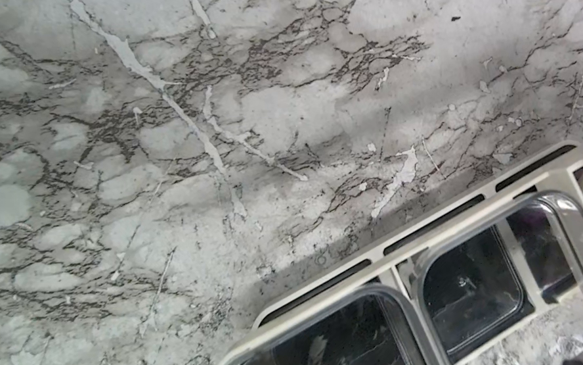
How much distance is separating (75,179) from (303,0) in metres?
0.161

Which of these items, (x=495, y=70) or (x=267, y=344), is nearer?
(x=267, y=344)

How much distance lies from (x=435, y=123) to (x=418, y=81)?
0.028 meters

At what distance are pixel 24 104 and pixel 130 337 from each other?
0.134 metres

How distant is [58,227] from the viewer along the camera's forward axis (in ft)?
0.928

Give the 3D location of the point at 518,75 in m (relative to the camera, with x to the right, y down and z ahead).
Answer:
(0.152, -0.066, 0.265)

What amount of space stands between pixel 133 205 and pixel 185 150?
39 millimetres

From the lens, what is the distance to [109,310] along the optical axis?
0.913 feet

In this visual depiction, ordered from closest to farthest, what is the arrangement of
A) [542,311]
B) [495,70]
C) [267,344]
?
[267,344] → [542,311] → [495,70]

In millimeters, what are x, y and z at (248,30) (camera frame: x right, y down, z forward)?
(-24, -88, 281)

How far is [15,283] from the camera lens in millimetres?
283

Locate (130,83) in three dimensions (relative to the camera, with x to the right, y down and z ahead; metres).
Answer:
(-0.089, -0.055, 0.284)

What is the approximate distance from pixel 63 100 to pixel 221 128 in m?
0.086

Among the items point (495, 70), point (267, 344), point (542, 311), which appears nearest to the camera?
point (267, 344)

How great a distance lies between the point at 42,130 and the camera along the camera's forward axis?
286 millimetres

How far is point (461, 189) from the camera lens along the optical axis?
0.869 ft

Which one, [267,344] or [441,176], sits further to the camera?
[441,176]

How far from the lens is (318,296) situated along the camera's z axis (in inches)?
6.98

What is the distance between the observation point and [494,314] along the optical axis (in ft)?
0.809

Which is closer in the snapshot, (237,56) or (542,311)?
(542,311)

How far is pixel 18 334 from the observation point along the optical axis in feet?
0.923

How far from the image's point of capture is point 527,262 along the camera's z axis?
24.4 centimetres

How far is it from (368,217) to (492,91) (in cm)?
11.3
